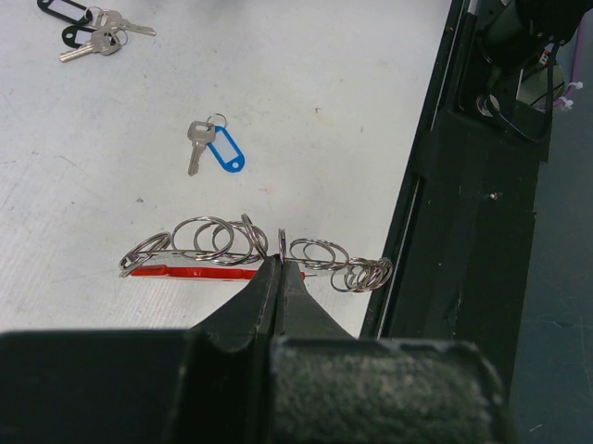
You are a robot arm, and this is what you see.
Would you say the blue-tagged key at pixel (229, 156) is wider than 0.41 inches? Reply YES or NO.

YES.

